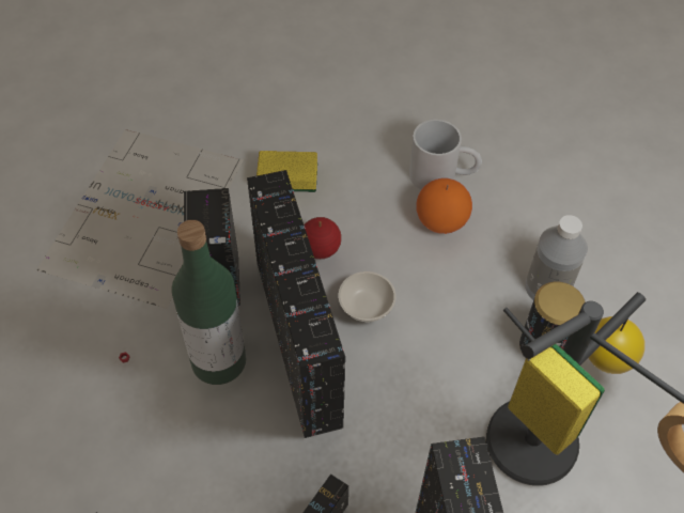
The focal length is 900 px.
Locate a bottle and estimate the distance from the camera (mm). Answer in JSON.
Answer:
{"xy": [207, 310], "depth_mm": 1063}

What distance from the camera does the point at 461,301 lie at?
4.254 feet

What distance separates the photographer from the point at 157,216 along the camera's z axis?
1.38 m

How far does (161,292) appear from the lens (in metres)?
1.30

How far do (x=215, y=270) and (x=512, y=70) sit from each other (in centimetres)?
76.9

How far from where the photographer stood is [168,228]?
53.80 inches

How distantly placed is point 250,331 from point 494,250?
38.6cm

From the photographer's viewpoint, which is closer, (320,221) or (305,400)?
(305,400)

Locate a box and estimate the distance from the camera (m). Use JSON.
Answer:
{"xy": [297, 305], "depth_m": 1.056}

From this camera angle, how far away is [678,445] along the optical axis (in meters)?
0.93

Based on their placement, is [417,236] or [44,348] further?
[417,236]

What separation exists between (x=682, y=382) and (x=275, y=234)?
0.59m

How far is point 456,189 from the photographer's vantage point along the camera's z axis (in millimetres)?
1318

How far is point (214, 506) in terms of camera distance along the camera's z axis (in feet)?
3.68

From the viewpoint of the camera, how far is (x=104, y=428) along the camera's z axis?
1179 millimetres

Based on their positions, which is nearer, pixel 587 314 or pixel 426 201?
pixel 587 314

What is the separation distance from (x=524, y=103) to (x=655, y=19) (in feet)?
1.13

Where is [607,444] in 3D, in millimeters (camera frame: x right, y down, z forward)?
(348, 246, 1174)

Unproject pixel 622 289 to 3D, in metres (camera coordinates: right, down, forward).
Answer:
(0.411, 0.048, 1.312)

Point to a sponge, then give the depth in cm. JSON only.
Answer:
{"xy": [555, 398], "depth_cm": 84.5}
